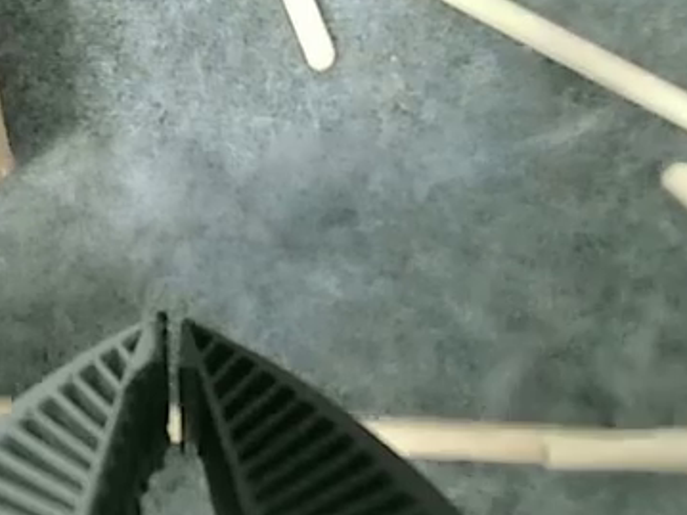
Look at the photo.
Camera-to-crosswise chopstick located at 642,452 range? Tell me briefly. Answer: Somewhere near 5.7in.
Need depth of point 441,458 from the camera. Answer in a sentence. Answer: I'd estimate 5.9in.
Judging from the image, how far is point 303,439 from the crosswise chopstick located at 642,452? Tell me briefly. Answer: 2.8in
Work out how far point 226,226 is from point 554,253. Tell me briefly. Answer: Straight line: 2.2in.
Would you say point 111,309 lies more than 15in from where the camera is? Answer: No
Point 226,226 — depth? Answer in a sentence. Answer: I'd estimate 5.9in.
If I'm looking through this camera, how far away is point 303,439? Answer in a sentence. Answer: Its depth is about 3.9in.
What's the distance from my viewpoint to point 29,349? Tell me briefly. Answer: Close to 6.0in.
